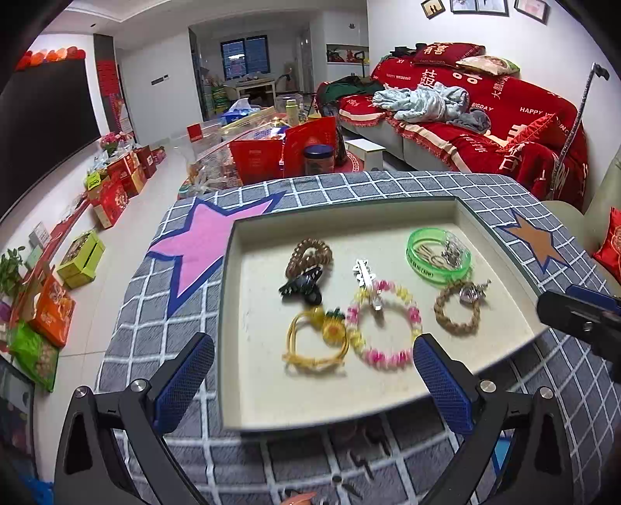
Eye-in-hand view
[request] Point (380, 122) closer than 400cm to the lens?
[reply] Yes
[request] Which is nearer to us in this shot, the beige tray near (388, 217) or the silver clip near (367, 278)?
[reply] silver clip
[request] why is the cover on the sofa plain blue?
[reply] it isn't, it's red with a pattern
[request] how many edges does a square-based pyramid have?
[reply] eight
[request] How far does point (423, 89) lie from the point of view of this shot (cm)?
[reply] 119.6
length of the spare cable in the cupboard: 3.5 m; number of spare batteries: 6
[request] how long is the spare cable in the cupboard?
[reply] 3.5 m
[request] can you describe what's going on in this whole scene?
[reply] a shallow pale tray holding several bracelets and hair accessories sits on a grey checked cloth with star shapes on it, with the gripper's dark fingers reaching in from both sides. behind it is a living room with a sofa draped in red patterned covers, a big dark screen on the left and lots of colourful boxes and packages along the wall. a desk by a window shows in a room further back.
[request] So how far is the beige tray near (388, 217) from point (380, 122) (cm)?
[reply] 158.3
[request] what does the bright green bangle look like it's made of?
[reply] plastic, by the look of it
